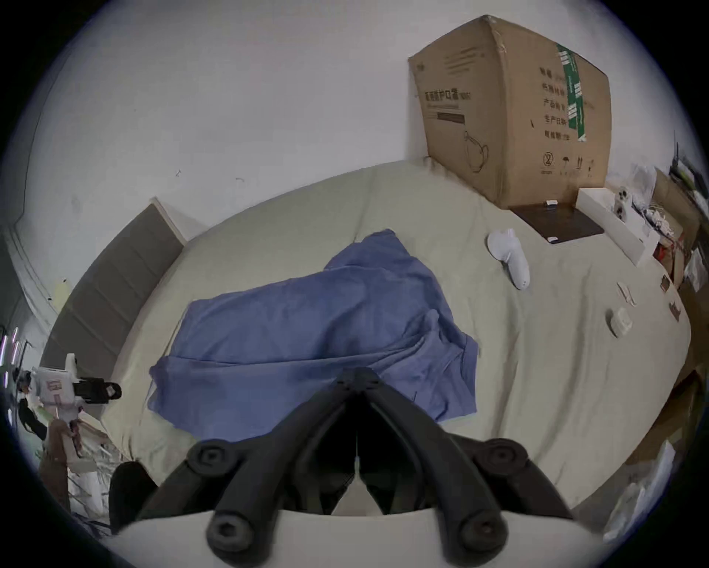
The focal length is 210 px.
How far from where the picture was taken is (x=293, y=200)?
81.3 centimetres

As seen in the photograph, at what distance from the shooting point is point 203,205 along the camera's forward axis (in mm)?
940

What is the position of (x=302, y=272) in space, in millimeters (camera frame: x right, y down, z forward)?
(-111, -26, 444)

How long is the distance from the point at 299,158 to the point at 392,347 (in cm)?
93.5

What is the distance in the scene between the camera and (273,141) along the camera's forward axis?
2.529 feet

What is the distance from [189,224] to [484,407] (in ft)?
4.98

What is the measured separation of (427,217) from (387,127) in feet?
2.04

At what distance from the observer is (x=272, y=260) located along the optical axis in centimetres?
51.9

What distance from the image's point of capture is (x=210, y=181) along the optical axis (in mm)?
850

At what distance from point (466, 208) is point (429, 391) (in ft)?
1.46

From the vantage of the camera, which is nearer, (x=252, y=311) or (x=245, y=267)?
(x=252, y=311)

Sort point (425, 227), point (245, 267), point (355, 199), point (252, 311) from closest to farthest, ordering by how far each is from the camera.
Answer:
point (252, 311) < point (425, 227) < point (245, 267) < point (355, 199)

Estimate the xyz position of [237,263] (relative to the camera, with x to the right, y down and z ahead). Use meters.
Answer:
(-0.353, -0.062, 0.571)

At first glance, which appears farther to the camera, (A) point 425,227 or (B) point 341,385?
(A) point 425,227

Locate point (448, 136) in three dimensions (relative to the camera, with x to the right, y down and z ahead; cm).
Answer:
(33.9, -53.3, 58.4)

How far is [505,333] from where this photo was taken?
0.776 feet

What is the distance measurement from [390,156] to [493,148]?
0.58m

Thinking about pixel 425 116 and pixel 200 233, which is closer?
pixel 425 116

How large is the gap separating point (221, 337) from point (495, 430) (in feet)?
1.58

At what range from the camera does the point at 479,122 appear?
1.233 feet

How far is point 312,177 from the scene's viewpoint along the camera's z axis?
3.009 ft

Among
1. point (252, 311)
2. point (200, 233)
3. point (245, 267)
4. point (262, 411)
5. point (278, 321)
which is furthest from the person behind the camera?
point (200, 233)

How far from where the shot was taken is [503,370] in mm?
205
